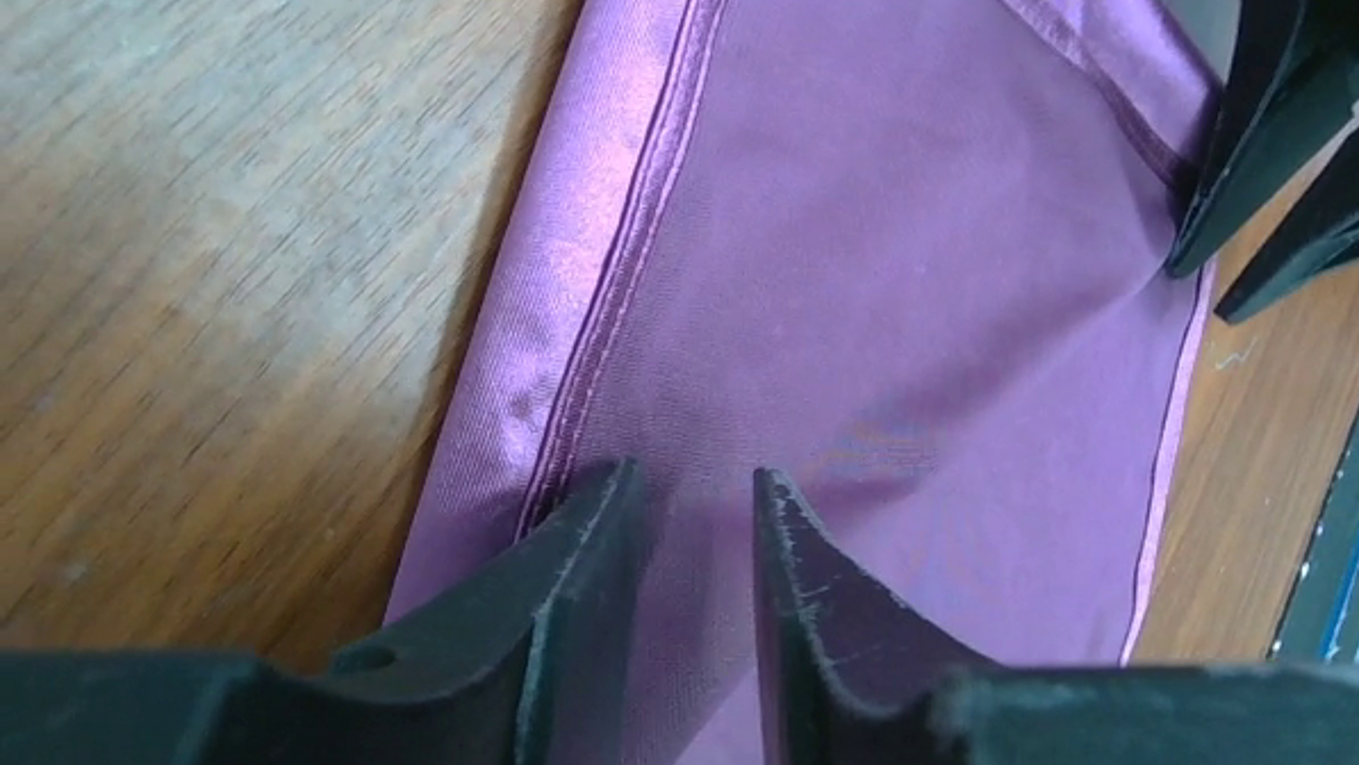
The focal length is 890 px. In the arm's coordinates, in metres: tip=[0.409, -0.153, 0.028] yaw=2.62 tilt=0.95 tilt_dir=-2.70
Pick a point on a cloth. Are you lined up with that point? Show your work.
Cloth: pixel (843, 228)
Spot straight below the gripper: (651, 468)
Offset right in the image ≈ 0.048 m
Offset up in the image ≈ 0.043 m
Image right, in the arm's axes = (cos(yaw), sin(yaw)) = (cos(2.62), sin(2.62)) = (-0.867, 0.498)
Image up, in the arm's axes = (-sin(yaw), cos(yaw)) = (-0.498, -0.867)
Move = offset right * image right + offset up * image up = 0.048 * (-0.867, 0.498) + 0.043 * (-0.498, -0.867) = (-0.063, -0.013) m
Target = tip + move = (0.409, -0.153) + (-0.063, -0.013) = (0.346, -0.166) m
Distance to move = sqrt((-0.063)^2 + (-0.013)^2) = 0.064 m
Lined up (within 0.02 m)? 0.064 >= 0.02, so no
